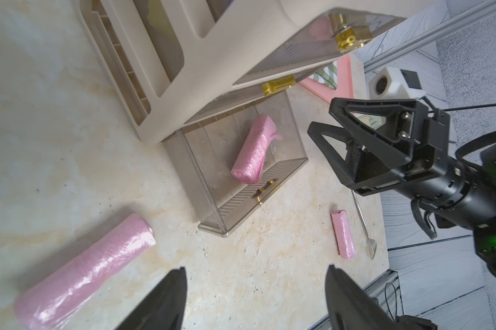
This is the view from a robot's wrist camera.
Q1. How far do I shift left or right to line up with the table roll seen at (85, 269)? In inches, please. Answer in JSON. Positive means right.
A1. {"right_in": -5.5}

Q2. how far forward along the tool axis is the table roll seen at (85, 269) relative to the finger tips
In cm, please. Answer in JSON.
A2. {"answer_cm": 5.1}

